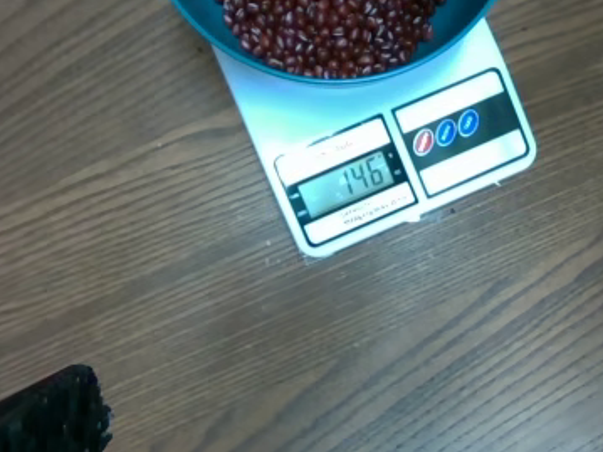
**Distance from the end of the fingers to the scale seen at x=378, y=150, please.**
The scale seen at x=378, y=150 is located 9.0 in from the end effector's fingertips.

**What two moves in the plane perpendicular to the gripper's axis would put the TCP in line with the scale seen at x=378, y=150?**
Aligning the claw with the scale seen at x=378, y=150 in the gripper's frame takes 0.2 in right and 1.5 in down.

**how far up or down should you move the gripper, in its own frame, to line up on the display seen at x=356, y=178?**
The gripper's vertical error to the display seen at x=356, y=178, expressed in its own frame, is 2.1 in down.

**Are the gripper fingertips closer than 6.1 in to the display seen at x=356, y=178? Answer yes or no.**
no

